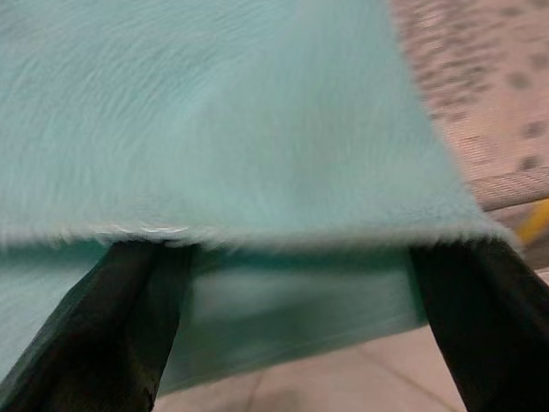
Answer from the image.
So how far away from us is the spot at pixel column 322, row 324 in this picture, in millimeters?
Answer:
95 millimeters
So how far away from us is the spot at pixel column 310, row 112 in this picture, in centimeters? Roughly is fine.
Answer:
10 centimeters
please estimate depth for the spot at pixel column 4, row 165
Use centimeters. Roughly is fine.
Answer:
9 centimeters
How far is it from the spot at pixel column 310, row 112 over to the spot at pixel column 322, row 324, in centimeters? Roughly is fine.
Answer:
6 centimeters
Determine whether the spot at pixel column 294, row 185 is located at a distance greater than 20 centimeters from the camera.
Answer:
nope
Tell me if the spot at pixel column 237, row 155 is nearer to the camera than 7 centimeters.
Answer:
nope
